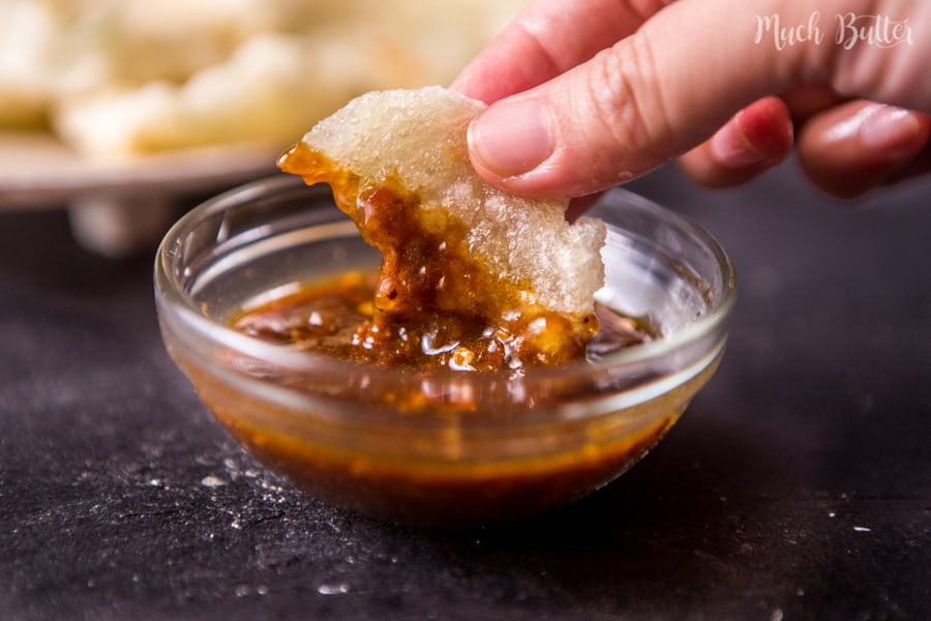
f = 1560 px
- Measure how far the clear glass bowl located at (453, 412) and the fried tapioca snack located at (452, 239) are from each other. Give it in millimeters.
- Around 42 millimeters.
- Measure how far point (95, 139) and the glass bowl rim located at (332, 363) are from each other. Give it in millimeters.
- Around 179 millimeters.
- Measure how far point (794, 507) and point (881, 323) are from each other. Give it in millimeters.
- Around 89 millimeters.
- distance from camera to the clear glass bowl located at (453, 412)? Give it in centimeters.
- Around 22.4 centimeters.
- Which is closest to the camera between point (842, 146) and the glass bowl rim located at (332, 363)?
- The glass bowl rim located at (332, 363).
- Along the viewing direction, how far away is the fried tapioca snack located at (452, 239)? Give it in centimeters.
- Around 25.6 centimeters.
